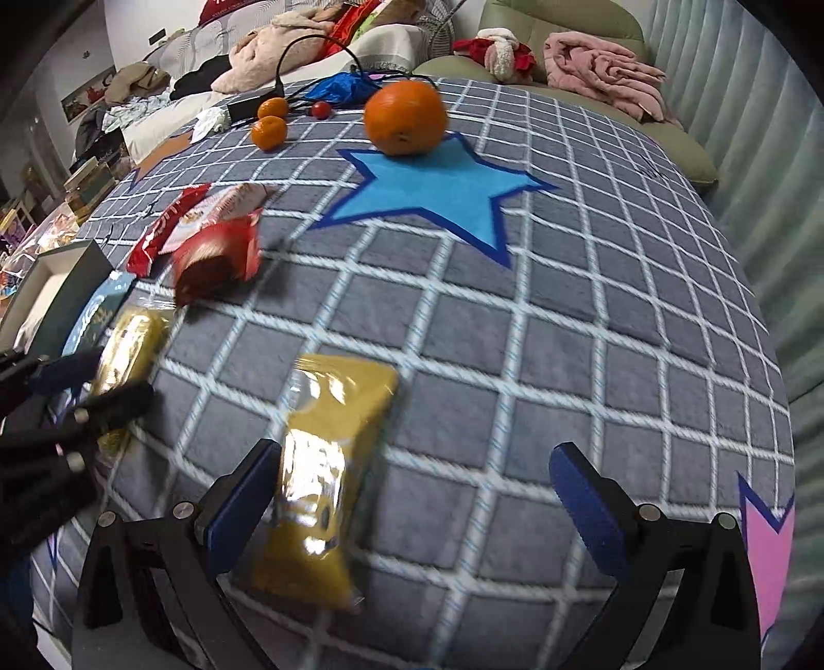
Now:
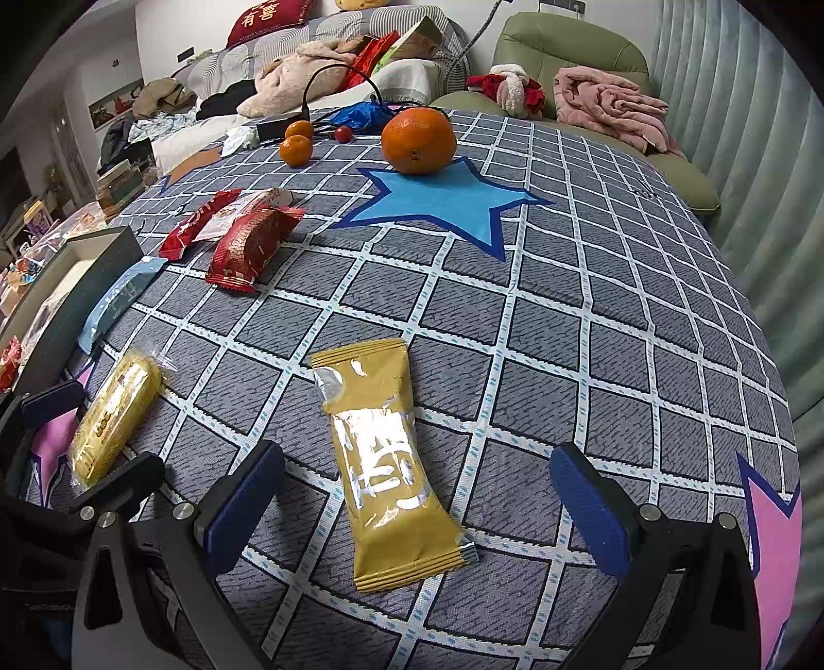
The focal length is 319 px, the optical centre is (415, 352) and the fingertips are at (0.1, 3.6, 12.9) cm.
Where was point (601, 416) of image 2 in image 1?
[614, 453]
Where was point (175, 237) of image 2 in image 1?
[141, 250]
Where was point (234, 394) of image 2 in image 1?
[225, 448]
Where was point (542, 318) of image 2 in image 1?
[554, 340]
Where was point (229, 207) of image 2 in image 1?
[196, 210]
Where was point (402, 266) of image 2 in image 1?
[395, 279]
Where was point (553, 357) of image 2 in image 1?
[566, 387]
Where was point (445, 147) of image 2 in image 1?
[435, 124]
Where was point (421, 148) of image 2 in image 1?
[408, 128]
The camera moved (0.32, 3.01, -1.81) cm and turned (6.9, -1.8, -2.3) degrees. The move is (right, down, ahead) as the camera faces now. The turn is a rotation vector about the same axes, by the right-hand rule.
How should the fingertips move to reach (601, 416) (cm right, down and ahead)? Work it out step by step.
In image 1: (614, 453)
Lens distortion: too large to triangulate
Depth ≈ 11.9 cm
Right of the camera ≈ 8.0 cm
Down from the camera ≈ 2.7 cm
From the fingertips = (right, down, depth) - fingertips = (8.0, 2.7, 11.9) - (0.1, 3.6, 12.9) = (7.9, -0.9, -1.0) cm
Is that point where the fingertips would close? no
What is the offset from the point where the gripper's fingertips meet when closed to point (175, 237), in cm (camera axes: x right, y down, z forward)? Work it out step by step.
In image 1: (141, 250)
Lens distortion: large, but it mostly cancels out here
Corrected for the turn = (141, 250) rotated by (-6.9, 1.8, 2.3) degrees = (169, 283)
Disparity in y = 283 - 237 = 46 px
Pixels from centre = 283 - 352 = -69 px
Depth = (focal length × move down - pixels from centre × move ahead) / disparity = (319 × 3.01 - (-69) × (-1.81)) / 46 = (960.19 - 124.89) / 46 = 835.3 / 46 = 18.2 cm
Right of the camera ≈ -18.5 cm
Down from the camera ≈ -8.9 cm
From the fingertips = (right, down, depth) - fingertips = (-18.5, -8.9, 18.2) - (0.1, 3.6, 12.9) = (-18.6, -12.5, 5.3) cm
Is that point where the fingertips would close? no
